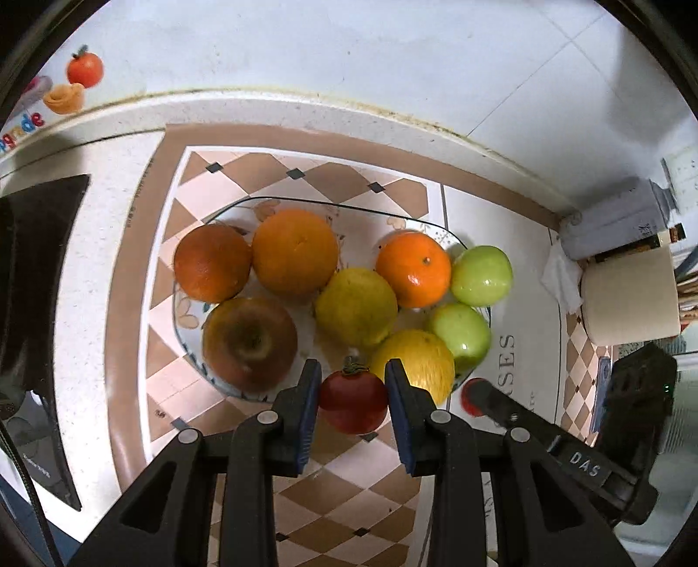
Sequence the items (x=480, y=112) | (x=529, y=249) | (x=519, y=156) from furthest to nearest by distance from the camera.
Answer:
(x=529, y=249)
(x=519, y=156)
(x=480, y=112)

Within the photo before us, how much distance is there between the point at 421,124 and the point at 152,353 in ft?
1.134

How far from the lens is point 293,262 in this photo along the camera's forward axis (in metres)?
0.169

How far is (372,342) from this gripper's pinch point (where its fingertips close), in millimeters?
49

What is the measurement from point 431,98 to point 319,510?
1.361 feet

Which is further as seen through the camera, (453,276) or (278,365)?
(453,276)

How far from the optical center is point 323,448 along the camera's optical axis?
8.03 inches

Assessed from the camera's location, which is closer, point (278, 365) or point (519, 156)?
point (278, 365)

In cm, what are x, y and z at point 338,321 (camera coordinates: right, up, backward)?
(-0.8, -1.6, -17.2)

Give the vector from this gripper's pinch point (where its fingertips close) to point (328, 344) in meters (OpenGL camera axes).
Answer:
(-0.018, -0.004, -0.083)

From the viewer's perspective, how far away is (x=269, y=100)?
0.660 ft

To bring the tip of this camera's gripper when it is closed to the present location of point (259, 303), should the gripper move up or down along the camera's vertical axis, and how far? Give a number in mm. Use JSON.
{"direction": "up", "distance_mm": 31}

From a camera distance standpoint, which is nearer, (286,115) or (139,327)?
(139,327)

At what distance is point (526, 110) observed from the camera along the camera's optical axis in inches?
7.32

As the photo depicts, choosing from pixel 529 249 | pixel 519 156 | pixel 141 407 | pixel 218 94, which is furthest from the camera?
pixel 529 249

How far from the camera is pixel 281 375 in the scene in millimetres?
160

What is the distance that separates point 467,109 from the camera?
0.211 meters

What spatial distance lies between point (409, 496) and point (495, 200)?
375 millimetres

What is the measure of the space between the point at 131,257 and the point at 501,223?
1.398 ft

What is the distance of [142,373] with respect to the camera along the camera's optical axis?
0.561 ft

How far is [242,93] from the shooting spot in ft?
0.628

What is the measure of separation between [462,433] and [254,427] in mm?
62

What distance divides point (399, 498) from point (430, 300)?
203 millimetres

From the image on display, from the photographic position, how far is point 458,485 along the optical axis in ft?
0.157

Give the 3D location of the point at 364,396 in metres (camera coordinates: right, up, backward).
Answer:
(0.006, -0.043, -0.110)

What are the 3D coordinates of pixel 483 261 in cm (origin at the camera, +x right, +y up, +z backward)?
(10.7, 2.9, -19.8)

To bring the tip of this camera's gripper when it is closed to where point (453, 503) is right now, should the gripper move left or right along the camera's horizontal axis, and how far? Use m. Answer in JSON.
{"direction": "right", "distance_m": 0.023}
